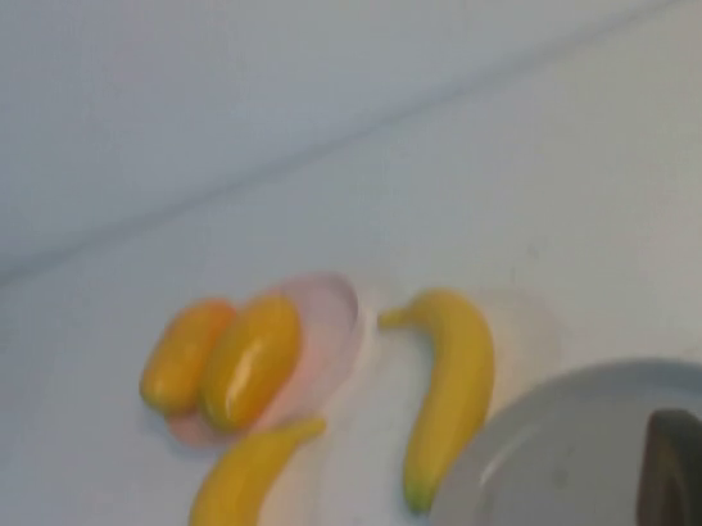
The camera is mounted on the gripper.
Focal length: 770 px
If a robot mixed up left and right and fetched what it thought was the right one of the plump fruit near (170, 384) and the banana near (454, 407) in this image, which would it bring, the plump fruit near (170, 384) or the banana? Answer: the plump fruit
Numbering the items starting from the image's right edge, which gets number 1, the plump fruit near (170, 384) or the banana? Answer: the banana
